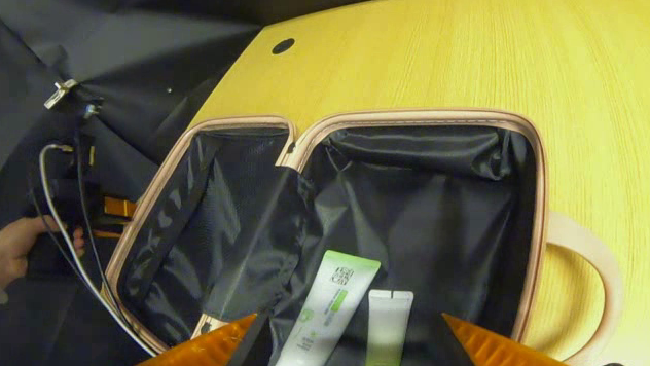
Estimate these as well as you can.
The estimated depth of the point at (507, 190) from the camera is 9.5in.
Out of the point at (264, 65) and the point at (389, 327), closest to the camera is the point at (389, 327).
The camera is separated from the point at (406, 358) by 8.3in.
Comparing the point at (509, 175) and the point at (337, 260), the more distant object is the point at (337, 260).
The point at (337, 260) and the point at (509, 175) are 6.6in apart.
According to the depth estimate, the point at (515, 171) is 9.1in from the camera.
